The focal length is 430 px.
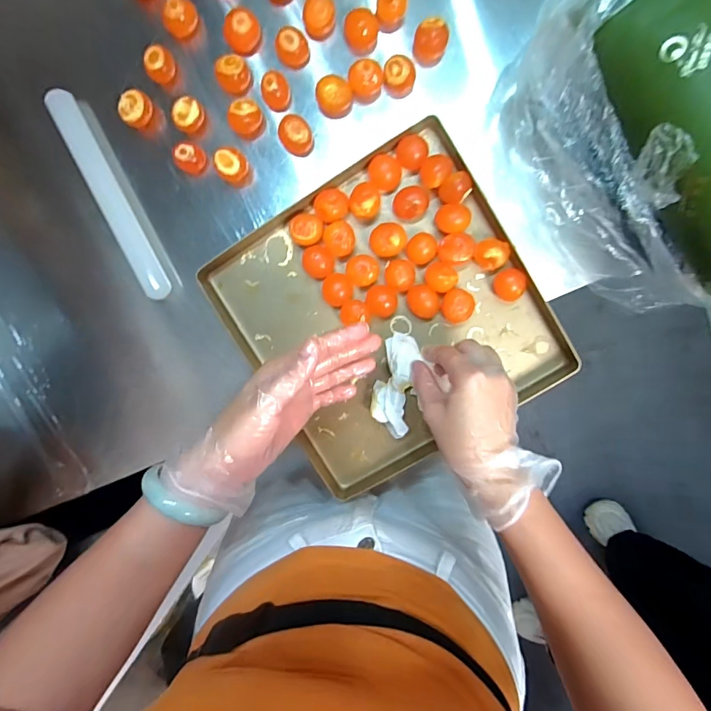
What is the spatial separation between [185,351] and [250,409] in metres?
0.784

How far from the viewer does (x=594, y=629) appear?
0.279 meters

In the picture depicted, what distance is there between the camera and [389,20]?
40.5 centimetres

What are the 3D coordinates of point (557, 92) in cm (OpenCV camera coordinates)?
(15.9, -20.6, 33.9)

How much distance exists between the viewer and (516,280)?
0.419 m

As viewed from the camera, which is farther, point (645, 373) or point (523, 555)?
point (645, 373)

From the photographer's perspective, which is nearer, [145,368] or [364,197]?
[364,197]

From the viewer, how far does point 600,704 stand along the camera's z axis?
273 mm

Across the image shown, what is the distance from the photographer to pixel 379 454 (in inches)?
18.28

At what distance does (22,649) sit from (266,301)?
327mm

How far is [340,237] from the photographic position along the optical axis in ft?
1.374

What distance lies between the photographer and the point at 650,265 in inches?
14.76

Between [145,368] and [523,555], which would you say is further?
[145,368]

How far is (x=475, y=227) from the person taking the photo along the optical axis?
16.94 inches

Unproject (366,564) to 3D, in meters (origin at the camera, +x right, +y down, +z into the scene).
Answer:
(0.009, 0.176, 0.362)

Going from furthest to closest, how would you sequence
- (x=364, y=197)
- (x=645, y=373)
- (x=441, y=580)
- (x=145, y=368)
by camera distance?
(x=645, y=373) > (x=145, y=368) > (x=364, y=197) > (x=441, y=580)

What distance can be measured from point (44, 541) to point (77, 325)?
423mm

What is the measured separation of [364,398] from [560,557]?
228mm

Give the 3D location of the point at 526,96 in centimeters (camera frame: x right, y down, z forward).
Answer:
(14.1, -21.3, 35.5)

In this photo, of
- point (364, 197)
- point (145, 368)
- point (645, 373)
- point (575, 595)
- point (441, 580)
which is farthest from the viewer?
point (645, 373)

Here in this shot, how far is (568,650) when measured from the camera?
29.2 cm

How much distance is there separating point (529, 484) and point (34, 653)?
0.345 m

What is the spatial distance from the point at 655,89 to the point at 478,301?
210 millimetres
